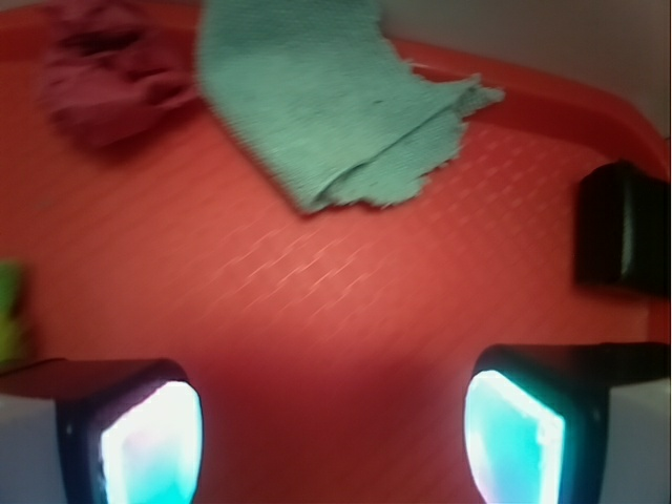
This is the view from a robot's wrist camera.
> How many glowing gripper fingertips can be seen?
There are two glowing gripper fingertips.
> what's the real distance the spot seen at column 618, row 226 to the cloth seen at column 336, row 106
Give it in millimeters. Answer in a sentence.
The actual distance between the spot seen at column 618, row 226 and the cloth seen at column 336, row 106 is close to 113 mm.
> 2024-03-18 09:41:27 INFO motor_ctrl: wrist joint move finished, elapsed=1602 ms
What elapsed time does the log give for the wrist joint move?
The log gives an elapsed time of 1602 ms.
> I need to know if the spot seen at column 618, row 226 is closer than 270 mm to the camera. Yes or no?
Yes
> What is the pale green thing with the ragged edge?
A piece of cloth
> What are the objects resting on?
A red textured tray
